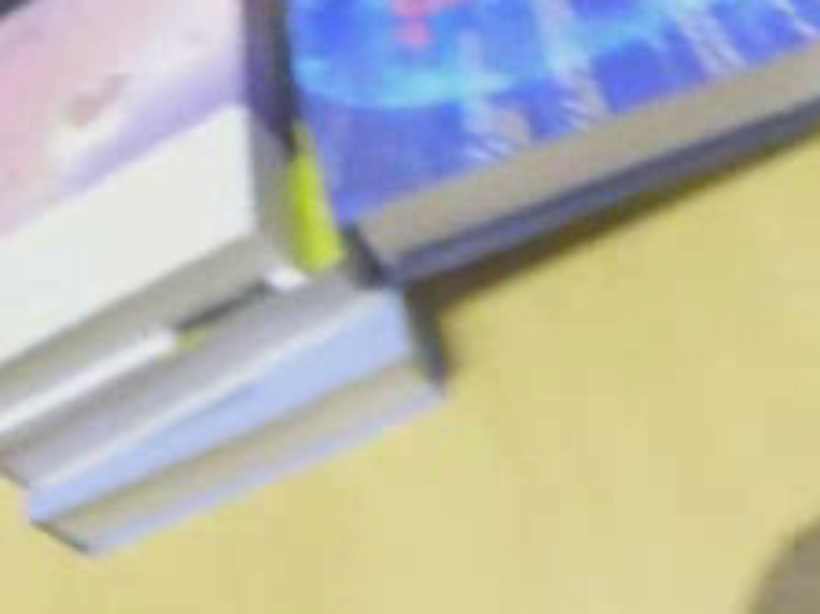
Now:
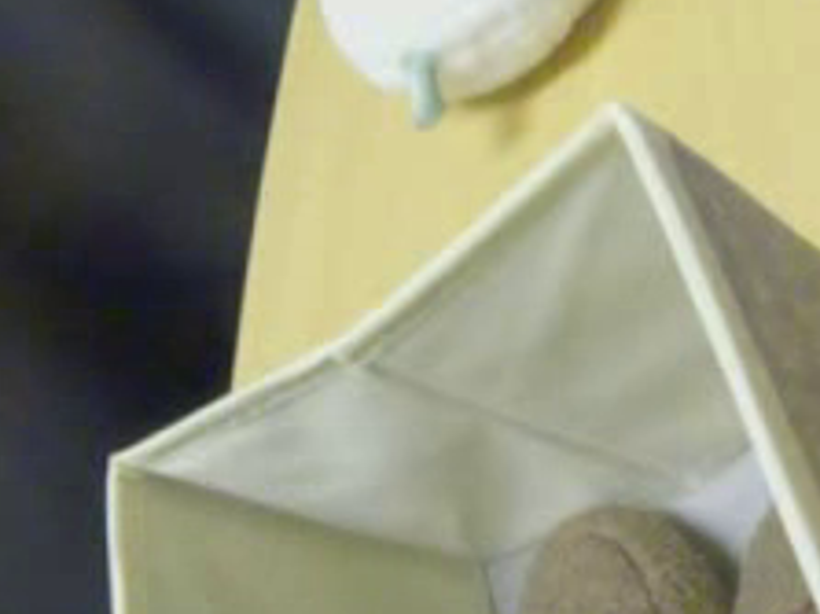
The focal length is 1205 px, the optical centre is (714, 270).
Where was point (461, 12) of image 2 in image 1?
out of view
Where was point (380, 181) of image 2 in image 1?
out of view
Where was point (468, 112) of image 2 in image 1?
out of view
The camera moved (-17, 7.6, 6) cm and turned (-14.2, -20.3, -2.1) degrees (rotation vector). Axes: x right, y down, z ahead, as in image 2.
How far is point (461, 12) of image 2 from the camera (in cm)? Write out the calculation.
Same point in image 1: out of view, so can't triangulate
Depth by eye ≈ 51.9 cm
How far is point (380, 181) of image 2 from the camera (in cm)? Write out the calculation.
Same point in image 1: out of view, so can't triangulate
Depth by eye ≈ 60.8 cm
